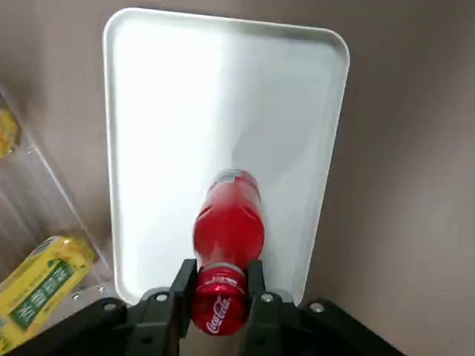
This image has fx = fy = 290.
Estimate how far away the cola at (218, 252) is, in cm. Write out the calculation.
True span ≈ 4.1 cm
Edge pixels: (195, 252), (260, 252)
Apparent span = 260 - 195 = 65 px
Distance = focal length * true span / apparent span = 290 * 4.1 / 65 = 18.3 cm
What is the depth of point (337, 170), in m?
0.37
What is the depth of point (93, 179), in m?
0.36
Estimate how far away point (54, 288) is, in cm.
31.6
